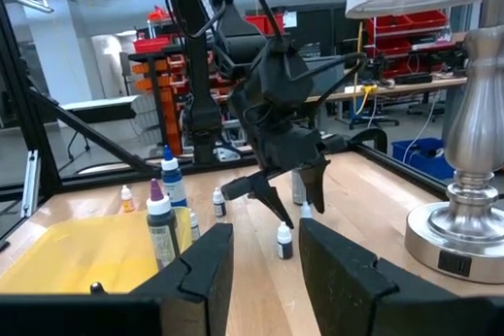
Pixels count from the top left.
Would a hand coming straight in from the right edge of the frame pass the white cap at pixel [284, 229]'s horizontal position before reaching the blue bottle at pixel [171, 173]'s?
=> yes
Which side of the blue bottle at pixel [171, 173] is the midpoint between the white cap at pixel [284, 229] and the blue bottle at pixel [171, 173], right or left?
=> right
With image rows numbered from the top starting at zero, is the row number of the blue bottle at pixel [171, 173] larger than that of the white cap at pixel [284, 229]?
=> no
